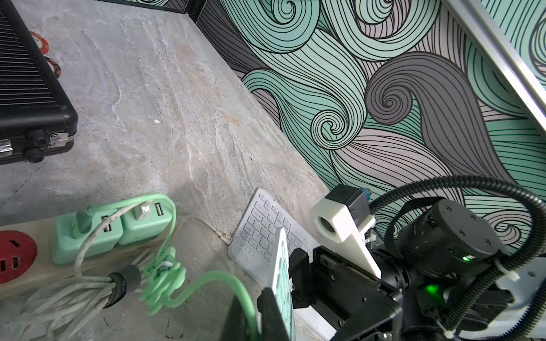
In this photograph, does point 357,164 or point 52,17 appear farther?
point 357,164

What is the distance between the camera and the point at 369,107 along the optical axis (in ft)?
1.921

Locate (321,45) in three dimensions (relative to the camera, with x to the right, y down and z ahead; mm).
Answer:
(118, -293, 565)

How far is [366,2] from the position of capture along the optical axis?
502mm

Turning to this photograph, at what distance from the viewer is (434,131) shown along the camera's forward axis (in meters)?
0.559

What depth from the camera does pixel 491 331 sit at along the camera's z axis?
259 mm

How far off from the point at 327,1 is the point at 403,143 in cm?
37.5

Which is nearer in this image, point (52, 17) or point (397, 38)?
point (52, 17)

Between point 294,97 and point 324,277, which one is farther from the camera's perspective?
point 294,97

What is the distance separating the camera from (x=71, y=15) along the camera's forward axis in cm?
32.6

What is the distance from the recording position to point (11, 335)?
0.491 feet

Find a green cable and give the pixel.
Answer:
(215, 276)

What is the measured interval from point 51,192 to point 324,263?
0.304 metres

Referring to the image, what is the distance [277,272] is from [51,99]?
9.93 inches

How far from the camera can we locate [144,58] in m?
0.389

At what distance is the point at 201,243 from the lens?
29.2 centimetres

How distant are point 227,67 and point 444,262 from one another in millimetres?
571

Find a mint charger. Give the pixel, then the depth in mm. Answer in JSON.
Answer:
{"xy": [90, 239], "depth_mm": 130}

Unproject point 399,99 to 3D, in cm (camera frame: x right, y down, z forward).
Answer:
(29.9, -16.0, 55.7)
